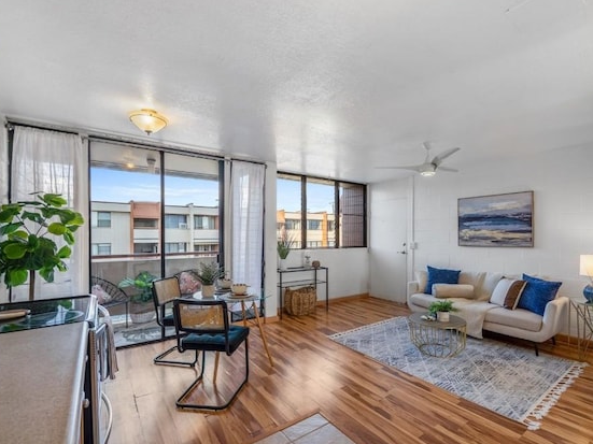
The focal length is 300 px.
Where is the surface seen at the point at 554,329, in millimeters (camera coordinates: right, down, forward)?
(2919, 1214, 3164)

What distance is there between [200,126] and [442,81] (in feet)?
7.63

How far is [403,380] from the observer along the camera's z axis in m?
2.72

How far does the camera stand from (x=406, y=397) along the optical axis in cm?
244

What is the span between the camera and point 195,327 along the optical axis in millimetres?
2562

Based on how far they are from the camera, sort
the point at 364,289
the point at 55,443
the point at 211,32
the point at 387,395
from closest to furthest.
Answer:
the point at 55,443, the point at 211,32, the point at 387,395, the point at 364,289

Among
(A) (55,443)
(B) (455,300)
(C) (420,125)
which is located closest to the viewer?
(A) (55,443)

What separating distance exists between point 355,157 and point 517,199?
2399 millimetres

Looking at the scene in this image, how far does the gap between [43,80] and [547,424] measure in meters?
4.47

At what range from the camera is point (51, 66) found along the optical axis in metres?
2.11

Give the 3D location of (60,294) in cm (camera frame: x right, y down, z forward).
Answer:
(-240, 74, 315)

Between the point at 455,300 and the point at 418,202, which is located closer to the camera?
the point at 455,300

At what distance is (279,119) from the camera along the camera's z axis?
9.69 ft

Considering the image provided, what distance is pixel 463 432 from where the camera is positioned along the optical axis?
1.98 metres

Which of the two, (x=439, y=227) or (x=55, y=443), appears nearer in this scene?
(x=55, y=443)

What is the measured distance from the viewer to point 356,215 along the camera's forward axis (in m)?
6.50

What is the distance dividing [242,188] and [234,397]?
9.23ft

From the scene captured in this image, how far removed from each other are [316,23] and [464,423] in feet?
9.25

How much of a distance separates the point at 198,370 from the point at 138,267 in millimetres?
1654

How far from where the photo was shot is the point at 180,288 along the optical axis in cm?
379

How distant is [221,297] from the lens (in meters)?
3.10

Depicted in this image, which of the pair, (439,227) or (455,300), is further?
(439,227)

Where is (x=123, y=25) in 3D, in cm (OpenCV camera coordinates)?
(-93, -106, 167)
